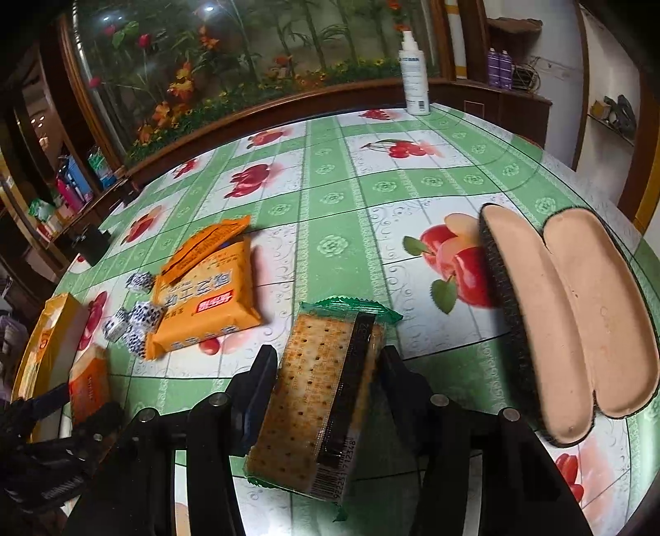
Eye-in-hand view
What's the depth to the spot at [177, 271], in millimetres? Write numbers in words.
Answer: One hundred seventy-seven millimetres
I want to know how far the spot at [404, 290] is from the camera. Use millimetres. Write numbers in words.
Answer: One hundred forty-nine millimetres
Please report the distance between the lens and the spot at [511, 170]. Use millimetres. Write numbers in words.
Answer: One hundred ninety-seven millimetres
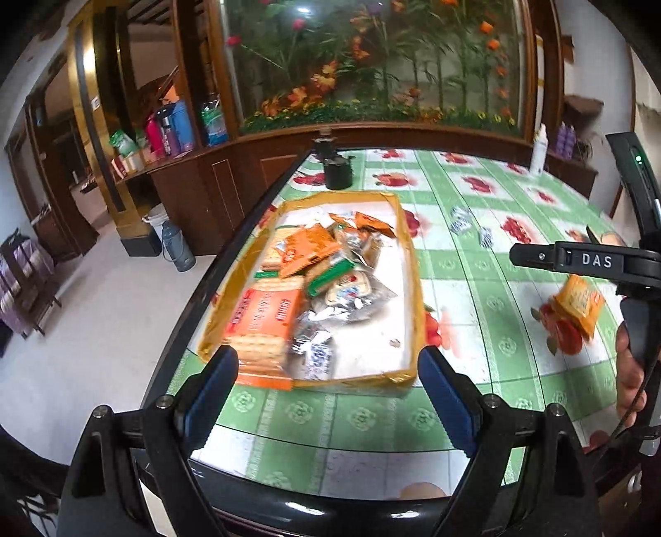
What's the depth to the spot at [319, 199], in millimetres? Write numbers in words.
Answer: Three hundred ninety-one millimetres
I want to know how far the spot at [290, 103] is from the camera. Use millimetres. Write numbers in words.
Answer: One thousand one hundred fifty-seven millimetres
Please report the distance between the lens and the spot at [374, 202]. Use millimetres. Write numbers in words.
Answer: Three hundred seventy-eight millimetres
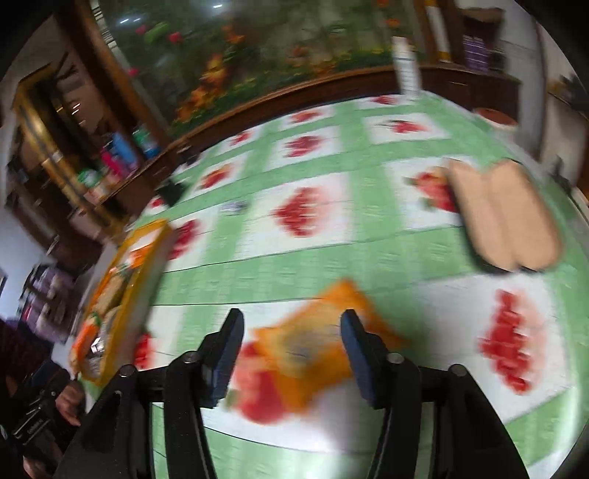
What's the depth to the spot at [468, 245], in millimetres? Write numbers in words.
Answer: One hundred sixty-nine millimetres
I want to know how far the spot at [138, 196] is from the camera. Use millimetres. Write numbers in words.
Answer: One thousand three hundred eighty-eight millimetres
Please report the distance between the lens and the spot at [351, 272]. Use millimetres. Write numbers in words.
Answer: Two hundred six millimetres
